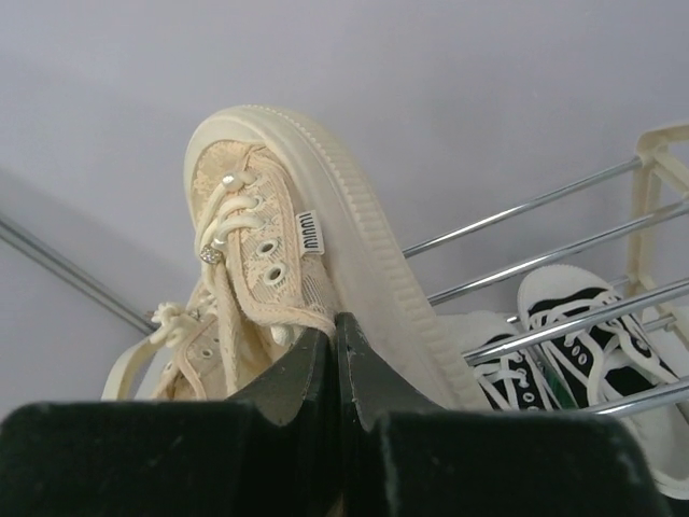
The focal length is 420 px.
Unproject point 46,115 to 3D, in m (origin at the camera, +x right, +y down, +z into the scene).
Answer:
(-0.379, -0.186, 0.531)

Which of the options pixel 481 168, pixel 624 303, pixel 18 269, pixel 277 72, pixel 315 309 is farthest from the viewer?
pixel 18 269

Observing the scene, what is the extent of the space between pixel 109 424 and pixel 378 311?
0.128m

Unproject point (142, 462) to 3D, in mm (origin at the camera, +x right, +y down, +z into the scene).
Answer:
(-15, 15, 31)

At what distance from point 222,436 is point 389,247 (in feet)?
0.457

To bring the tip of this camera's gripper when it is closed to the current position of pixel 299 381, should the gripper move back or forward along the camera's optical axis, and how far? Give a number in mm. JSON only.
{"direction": "back", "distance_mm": 65}

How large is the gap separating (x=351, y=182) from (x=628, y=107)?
0.338 metres

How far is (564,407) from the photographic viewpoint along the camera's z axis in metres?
0.331

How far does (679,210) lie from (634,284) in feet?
0.555

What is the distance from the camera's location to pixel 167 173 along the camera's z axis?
1.888 ft

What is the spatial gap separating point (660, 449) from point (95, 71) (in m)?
0.625

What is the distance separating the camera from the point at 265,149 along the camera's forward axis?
7.05 inches

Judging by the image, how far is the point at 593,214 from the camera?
479mm

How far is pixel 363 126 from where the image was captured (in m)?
0.449

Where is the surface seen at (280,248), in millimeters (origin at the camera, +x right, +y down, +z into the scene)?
(-23, -5, 152)

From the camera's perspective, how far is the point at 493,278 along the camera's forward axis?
32.5 cm

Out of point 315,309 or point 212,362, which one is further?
point 212,362

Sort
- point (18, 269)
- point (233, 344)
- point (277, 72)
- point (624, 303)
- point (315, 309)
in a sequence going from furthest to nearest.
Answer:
point (18, 269)
point (277, 72)
point (624, 303)
point (233, 344)
point (315, 309)

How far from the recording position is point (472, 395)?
0.155m

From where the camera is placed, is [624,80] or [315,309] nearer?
[315,309]

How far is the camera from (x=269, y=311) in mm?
138

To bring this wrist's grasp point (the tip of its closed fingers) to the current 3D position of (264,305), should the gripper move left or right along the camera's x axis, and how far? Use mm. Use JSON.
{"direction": "left", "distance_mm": 23}

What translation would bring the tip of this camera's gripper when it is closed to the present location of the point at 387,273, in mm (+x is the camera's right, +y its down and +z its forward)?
(20, -16, 14)

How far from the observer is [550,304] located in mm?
408

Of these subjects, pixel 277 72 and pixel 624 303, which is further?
pixel 277 72

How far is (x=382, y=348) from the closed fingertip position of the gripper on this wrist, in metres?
0.021

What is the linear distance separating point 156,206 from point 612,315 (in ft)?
1.981
